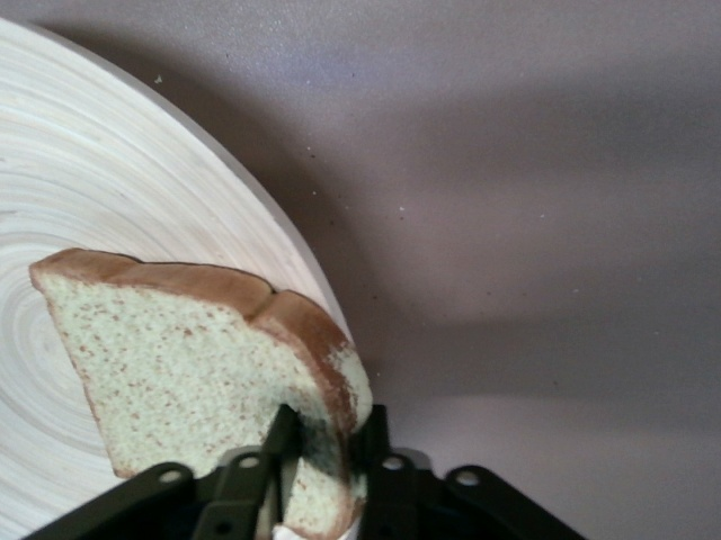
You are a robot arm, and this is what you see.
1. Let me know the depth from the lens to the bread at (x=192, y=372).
The depth is 160 millimetres.
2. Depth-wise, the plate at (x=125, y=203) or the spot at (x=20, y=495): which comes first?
The plate at (x=125, y=203) is closest.
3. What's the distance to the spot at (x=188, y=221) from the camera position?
Roughly 156 millimetres from the viewpoint.
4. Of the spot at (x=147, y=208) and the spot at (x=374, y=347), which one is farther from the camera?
The farther one is the spot at (x=374, y=347).
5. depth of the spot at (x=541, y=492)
It's roughly 212 millimetres from the lens.
